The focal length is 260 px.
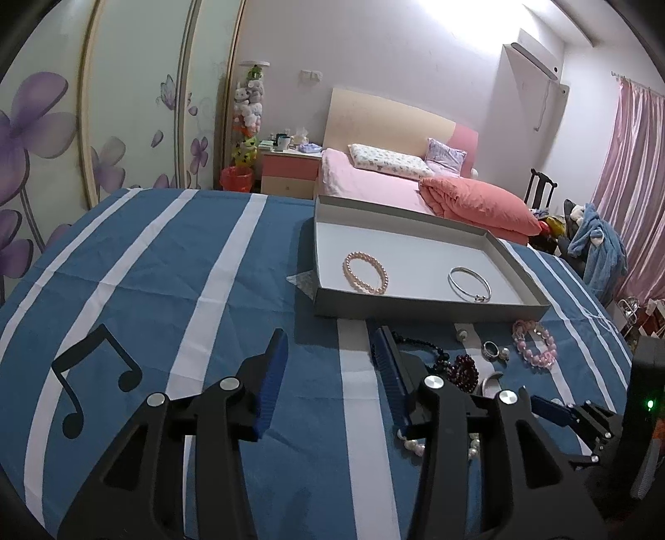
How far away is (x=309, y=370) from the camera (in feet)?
0.600

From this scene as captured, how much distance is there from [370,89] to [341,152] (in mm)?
633

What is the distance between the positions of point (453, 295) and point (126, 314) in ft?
1.157

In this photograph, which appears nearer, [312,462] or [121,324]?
[312,462]

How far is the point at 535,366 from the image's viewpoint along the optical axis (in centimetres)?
21.2

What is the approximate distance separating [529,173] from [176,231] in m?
3.453

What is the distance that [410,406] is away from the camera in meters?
0.067

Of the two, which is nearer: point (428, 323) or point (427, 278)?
point (428, 323)

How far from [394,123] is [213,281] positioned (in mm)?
2204

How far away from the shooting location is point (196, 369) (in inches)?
6.30

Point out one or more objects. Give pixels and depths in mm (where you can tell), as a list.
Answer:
- pink bead bracelet (534, 344)
- grey shallow box (428, 310): 230 mm
- pink bed (395, 183): 1643 mm
- nightstand (289, 170): 1841 mm
- thin silver bangle (470, 283)
- pink pearl bracelet (366, 273)

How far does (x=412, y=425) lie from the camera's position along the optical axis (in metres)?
0.061

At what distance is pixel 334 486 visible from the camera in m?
0.115

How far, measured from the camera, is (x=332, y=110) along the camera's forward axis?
1.819 metres

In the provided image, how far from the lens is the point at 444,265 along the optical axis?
34.3 centimetres

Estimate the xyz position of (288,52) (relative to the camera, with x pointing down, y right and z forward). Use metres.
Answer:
(-1.765, -0.349, 1.508)

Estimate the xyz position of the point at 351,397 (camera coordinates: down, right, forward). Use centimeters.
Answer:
(9.3, 1.5, 17.0)

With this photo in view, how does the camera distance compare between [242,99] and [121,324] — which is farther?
[242,99]
